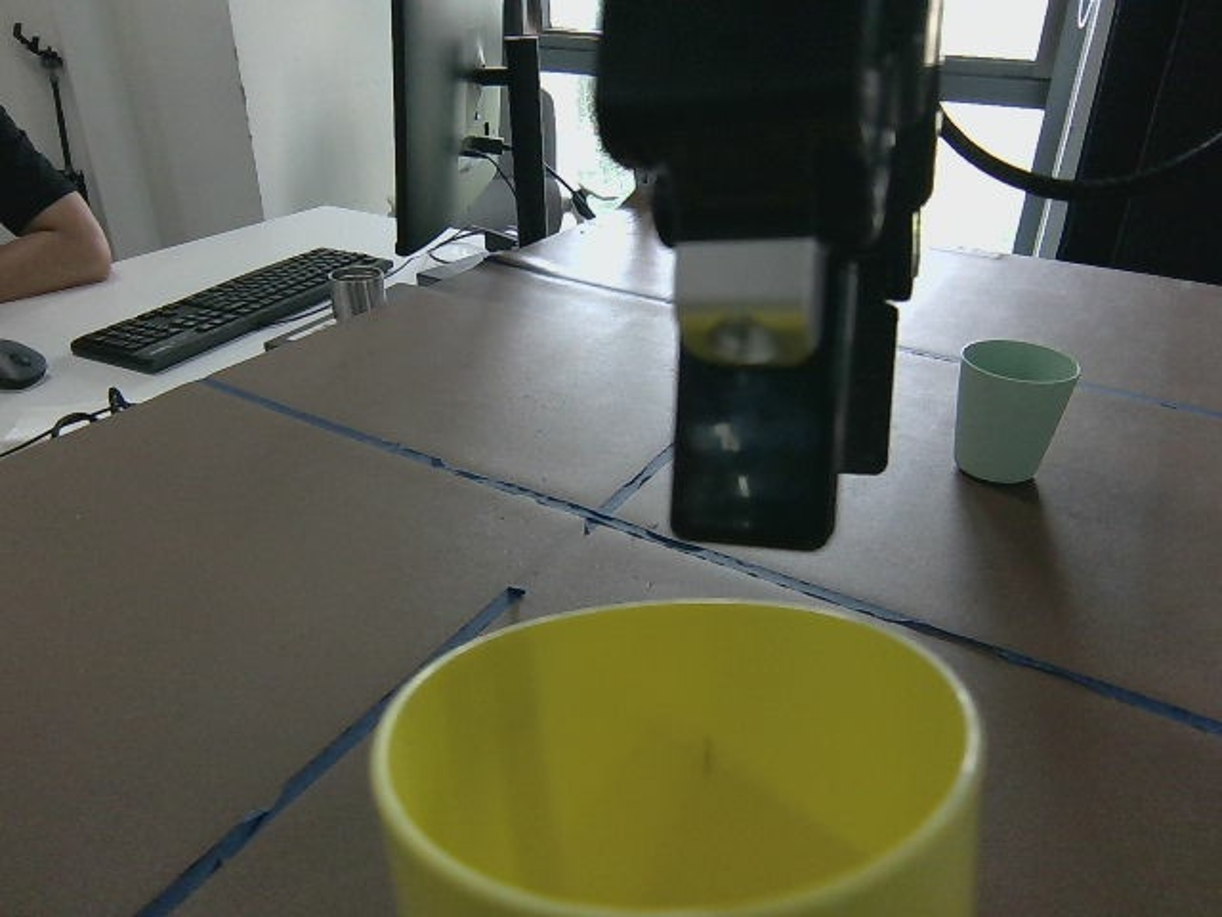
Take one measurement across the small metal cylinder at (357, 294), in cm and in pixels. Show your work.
True span ≈ 5.2 cm
Endpoints: (333, 294), (384, 294)
Apparent span = 384 − 333 = 51 px
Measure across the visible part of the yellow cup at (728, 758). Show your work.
True span ≈ 6.9 cm
Endpoints: (371, 758), (982, 758)
Apparent span = 982 − 371 = 611 px
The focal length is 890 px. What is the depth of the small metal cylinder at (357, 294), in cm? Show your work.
Depth = focal length × true span ÷ apparent span = 890 × 5.2 ÷ 51 = 90.7 cm
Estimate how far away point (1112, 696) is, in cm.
44.6
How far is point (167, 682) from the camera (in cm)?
44.2
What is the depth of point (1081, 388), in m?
0.769
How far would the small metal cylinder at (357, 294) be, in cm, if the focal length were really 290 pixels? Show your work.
Depth = focal length × true span ÷ apparent span = 290 × 5.2 ÷ 51 = 29.6 cm
